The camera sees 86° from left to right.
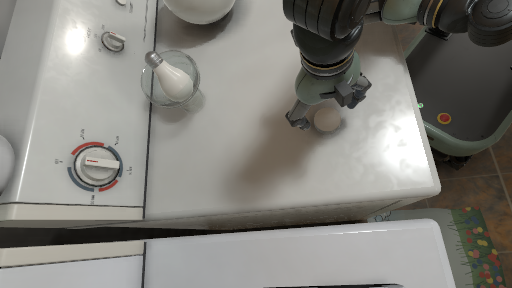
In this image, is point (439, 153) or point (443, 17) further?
point (439, 153)

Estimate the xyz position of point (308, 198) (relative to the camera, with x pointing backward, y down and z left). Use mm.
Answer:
(-482, 95, -92)

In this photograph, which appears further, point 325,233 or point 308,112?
point 308,112

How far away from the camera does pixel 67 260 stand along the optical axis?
0.434m

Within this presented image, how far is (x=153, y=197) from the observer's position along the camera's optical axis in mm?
556

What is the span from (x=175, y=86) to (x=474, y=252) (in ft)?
4.433

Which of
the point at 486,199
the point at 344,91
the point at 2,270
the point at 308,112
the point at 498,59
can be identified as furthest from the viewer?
the point at 486,199

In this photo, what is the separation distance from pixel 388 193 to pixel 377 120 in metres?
0.130

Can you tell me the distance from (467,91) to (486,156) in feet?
1.183

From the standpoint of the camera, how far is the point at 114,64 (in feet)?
1.931

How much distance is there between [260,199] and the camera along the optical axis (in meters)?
0.502

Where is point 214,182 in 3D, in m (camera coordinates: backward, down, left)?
(-0.534, 0.075, 0.080)

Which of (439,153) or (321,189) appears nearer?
(321,189)

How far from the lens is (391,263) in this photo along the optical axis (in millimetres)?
424

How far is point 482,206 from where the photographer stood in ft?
3.896

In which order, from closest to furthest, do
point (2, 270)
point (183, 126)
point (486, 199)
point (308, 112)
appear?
1. point (2, 270)
2. point (308, 112)
3. point (183, 126)
4. point (486, 199)

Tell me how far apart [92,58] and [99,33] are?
0.216ft

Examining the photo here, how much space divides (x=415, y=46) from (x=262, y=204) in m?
1.119

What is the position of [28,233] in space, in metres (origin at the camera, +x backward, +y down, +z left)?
(-0.591, 0.192, 0.488)

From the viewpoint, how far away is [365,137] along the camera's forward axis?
49.0 centimetres

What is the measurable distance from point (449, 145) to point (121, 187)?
114.8 cm

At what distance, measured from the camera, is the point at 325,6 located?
0.212 m

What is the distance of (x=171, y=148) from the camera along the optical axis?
0.580 meters
